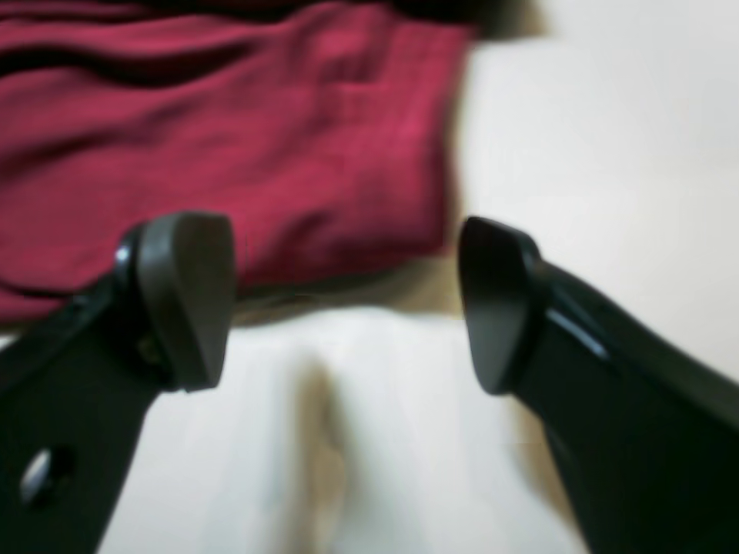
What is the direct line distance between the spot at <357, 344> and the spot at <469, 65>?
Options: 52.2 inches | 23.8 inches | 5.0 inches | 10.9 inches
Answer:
5.0 inches
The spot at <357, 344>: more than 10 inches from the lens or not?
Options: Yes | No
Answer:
No
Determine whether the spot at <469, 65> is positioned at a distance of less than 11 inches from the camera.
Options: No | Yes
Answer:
Yes
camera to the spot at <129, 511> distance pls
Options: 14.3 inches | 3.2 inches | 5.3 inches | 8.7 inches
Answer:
5.3 inches
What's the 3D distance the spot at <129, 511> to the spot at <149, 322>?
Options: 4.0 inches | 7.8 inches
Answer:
4.0 inches
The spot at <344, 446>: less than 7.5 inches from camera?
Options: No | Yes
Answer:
Yes
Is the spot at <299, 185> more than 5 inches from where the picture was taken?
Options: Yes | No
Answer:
Yes
